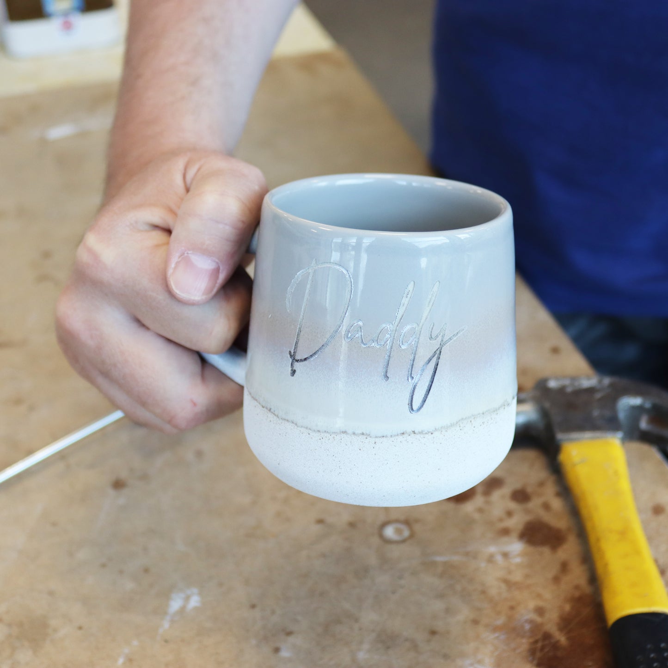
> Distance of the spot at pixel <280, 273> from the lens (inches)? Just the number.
14.4
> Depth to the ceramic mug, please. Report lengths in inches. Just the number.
13.8
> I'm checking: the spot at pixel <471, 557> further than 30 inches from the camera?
no
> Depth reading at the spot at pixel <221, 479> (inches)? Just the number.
19.3
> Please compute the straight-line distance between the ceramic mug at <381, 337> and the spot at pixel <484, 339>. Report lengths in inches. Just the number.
1.5
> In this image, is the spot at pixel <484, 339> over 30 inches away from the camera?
no
